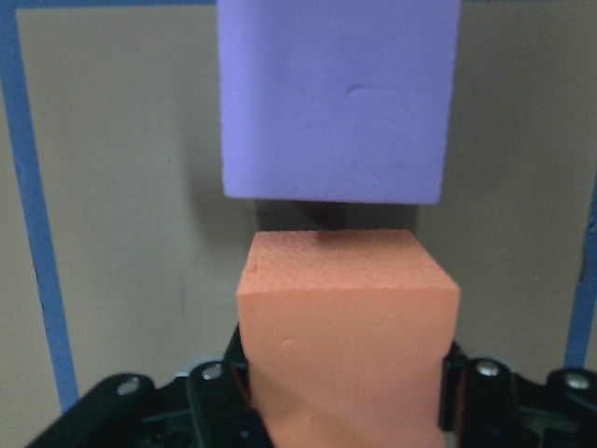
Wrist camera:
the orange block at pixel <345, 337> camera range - 0.120 m.
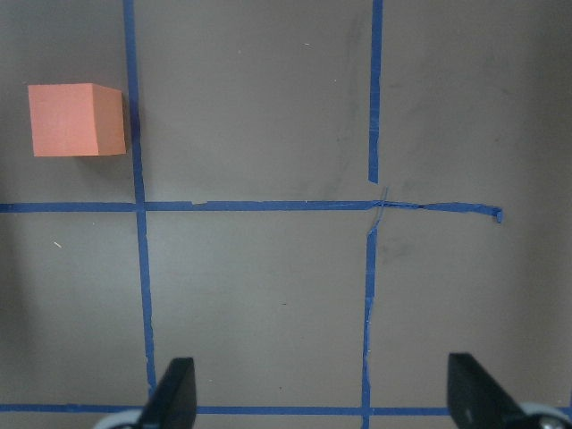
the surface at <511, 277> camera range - 0.451 m.
